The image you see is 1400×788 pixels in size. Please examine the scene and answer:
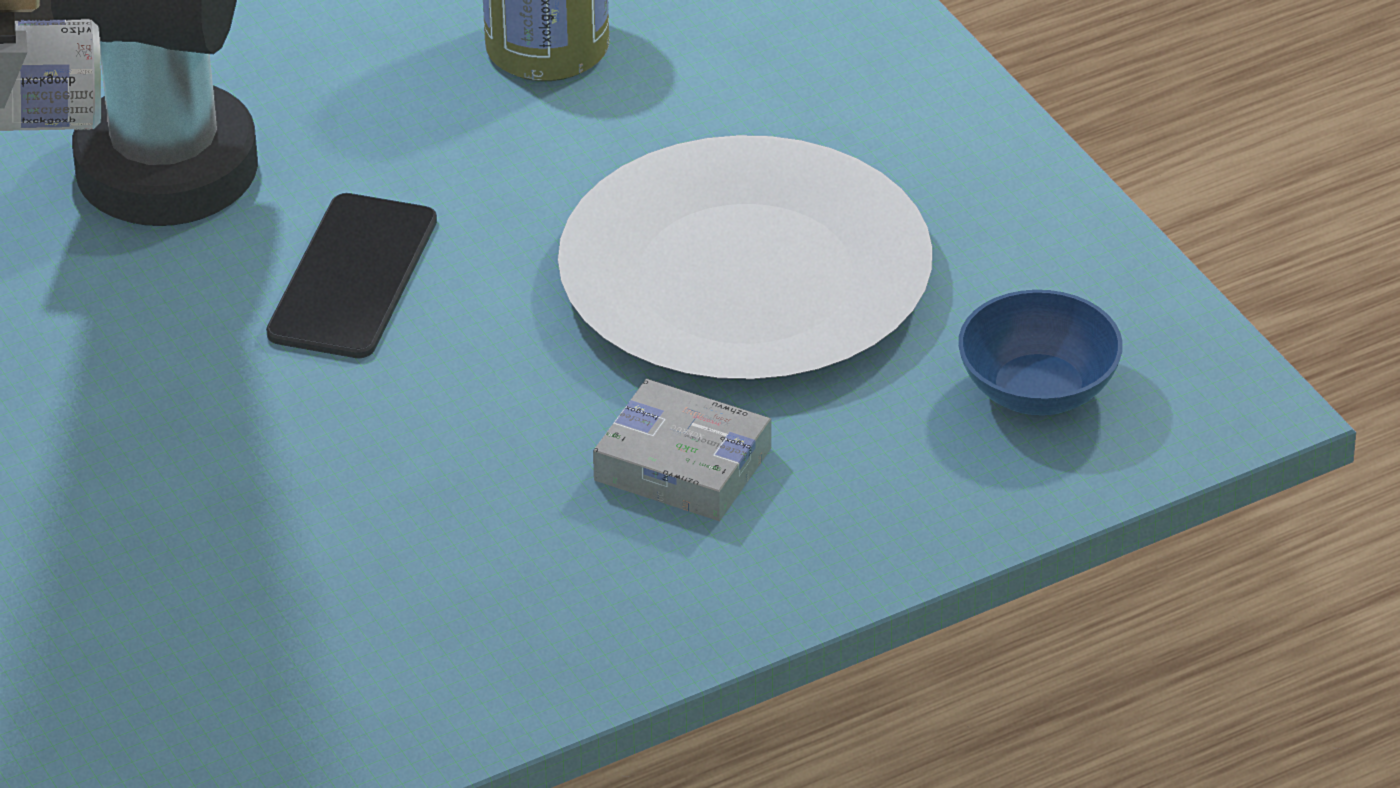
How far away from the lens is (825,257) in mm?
3475

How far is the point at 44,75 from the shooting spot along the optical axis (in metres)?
3.12

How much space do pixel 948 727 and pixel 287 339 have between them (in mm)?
908

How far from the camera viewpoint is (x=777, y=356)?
3391 mm

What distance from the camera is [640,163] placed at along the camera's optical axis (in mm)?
3526

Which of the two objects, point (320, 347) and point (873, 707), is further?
point (873, 707)

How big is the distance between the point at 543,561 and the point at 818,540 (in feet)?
0.57

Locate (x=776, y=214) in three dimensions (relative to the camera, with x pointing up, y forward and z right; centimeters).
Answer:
(12.0, 350.9, 5.1)

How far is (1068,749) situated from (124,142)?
3.331 feet

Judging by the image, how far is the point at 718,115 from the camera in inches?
141.52

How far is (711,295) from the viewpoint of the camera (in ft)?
11.31

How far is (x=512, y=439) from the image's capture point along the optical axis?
3353 mm

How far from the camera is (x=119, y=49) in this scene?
11.316 ft

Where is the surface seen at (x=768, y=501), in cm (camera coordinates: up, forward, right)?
(-6.8, 330.6, 4.3)

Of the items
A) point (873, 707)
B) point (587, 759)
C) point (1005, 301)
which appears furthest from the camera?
point (873, 707)

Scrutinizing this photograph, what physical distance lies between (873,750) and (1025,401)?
845 mm

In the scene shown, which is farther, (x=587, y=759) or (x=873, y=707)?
(x=873, y=707)
